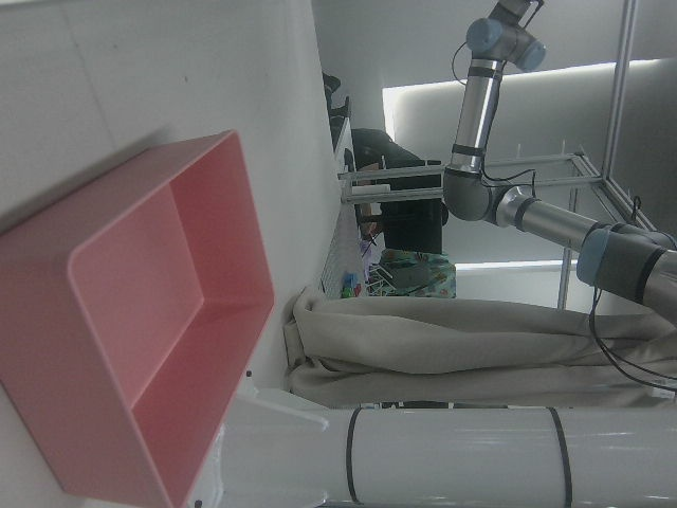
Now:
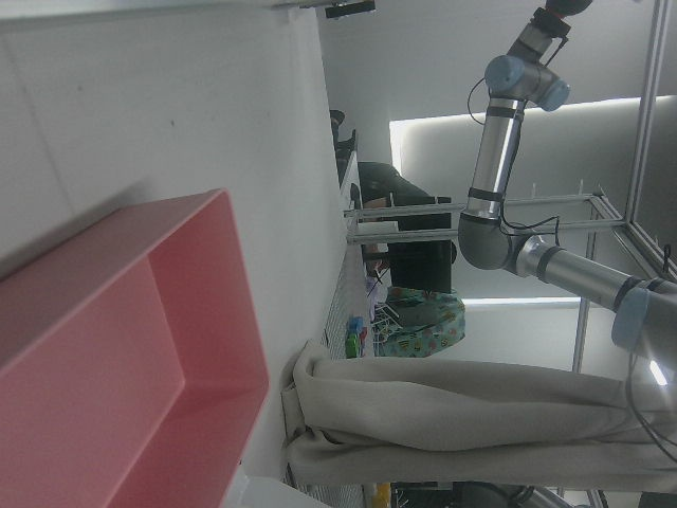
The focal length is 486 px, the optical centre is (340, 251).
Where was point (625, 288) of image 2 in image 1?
[591, 230]
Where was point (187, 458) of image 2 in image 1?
[211, 351]
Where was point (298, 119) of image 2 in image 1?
[293, 81]
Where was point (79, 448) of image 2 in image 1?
[128, 334]
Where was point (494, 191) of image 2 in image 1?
[475, 146]
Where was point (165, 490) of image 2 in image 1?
[195, 372]
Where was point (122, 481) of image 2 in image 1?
[159, 367]
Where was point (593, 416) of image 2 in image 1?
[559, 343]
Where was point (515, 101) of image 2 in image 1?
[494, 61]
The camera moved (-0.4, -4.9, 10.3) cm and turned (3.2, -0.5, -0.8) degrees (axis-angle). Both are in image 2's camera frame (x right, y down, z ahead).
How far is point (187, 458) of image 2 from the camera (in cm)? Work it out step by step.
Match in image 1: (211, 351)
Lens distortion: small
Without the rotation = (211, 351) rotated by (-3.2, 0.5, 0.8) degrees = (212, 378)
Shift in y = 378 − 458 = -80 px
Pixels from centre = 378 − 251 = 127 px
Depth = (focal length × move down − pixels from centre × move ahead) ÷ shift = (486 × (-4.9) − 127 × 10.3) ÷ (-80) = (-2381.4 − 1308.1) ÷ (-80) = -3689.5 ÷ (-80) = 46.1 cm
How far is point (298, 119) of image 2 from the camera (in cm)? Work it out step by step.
Match in image 1: (293, 81)
Lens distortion: small
Without the rotation = (293, 81) rotated by (-3.2, 0.5, 0.8) degrees = (300, 110)
Shift in y = 110 − 119 = -9 px, too small to triangulate
Depth ≈ 114.3 cm
